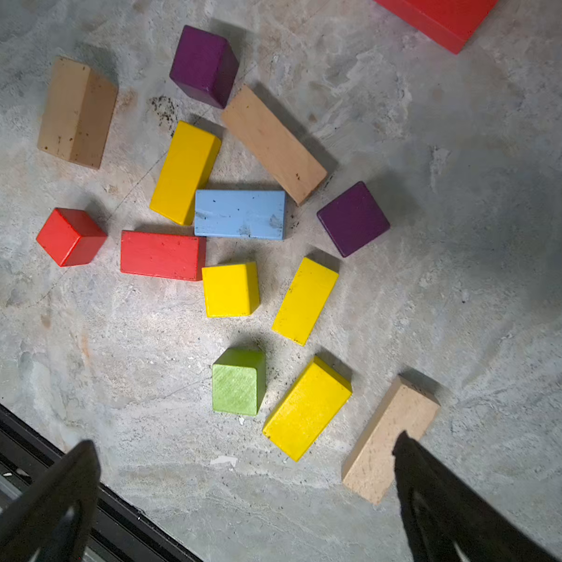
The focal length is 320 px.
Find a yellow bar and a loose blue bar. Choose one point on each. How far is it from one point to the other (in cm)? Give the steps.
Yellow bar: pixel (185, 172), depth: about 21.4 cm
Loose blue bar: pixel (239, 214), depth: about 20.6 cm
Gap across the image: about 4.6 cm
Depth gap = 21.4 - 20.6 = 0.8 cm
Straight-line distance = sqrt(gap across the image^2 + depth gap^2) = sqrt(4.6^2 + 0.8^2) = 4.7 cm
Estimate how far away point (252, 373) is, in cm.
20.0
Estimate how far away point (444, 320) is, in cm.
19.6
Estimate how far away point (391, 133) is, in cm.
19.3
